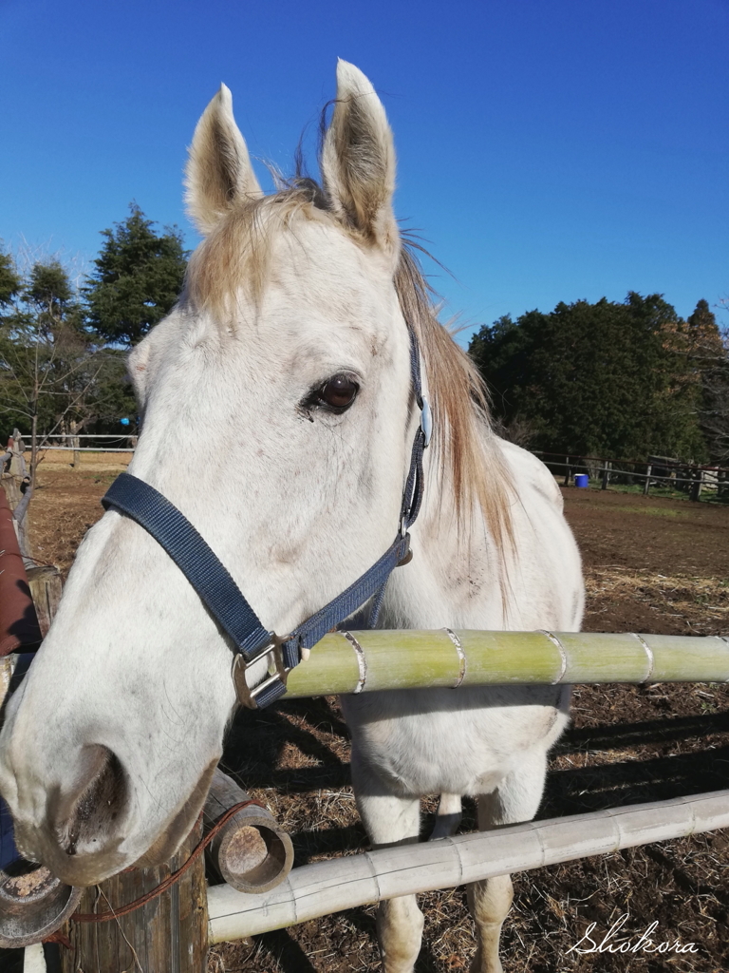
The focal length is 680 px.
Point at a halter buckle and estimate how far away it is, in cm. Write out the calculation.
Location: (271, 678)
Edge pixels: (238, 700), (288, 637)
Apparent span = √((288 - 238)² + (700 - 637)²) = 80 px
Real span ≈ 6.5 cm
Depth = focal length × real span / apparent span = 680 × 6.5 / 80 = 55.2 cm
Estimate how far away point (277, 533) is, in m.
0.559
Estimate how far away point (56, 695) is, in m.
0.458
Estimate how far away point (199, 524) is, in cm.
51.7
